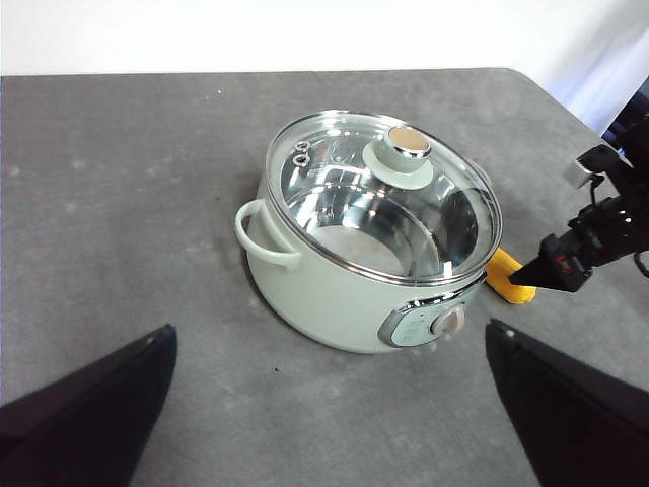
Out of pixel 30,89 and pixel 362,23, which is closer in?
pixel 30,89
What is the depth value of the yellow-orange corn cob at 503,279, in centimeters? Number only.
57.4
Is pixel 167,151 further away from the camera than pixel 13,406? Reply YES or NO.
YES.
